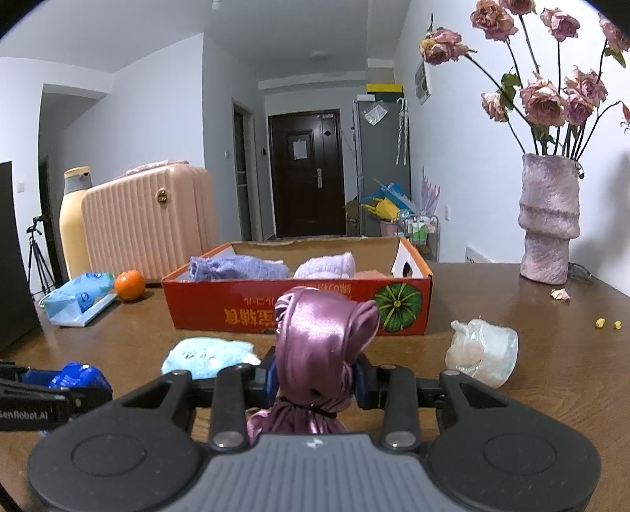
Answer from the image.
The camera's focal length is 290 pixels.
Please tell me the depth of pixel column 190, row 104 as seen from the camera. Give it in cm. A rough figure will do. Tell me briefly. 233 cm or so.
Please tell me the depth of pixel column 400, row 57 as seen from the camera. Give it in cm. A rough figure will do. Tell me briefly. 238 cm or so.
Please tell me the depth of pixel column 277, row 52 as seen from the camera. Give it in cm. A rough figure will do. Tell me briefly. 288 cm or so.
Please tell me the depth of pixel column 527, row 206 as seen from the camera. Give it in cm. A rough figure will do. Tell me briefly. 44 cm or so.
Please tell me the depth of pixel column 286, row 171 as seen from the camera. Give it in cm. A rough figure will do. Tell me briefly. 466 cm or so.
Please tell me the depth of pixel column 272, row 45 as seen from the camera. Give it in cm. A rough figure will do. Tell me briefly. 263 cm or so.
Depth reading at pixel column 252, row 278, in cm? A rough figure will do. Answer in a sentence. That's 35 cm.
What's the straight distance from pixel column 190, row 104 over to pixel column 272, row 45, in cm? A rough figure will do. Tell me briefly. Close to 135 cm.
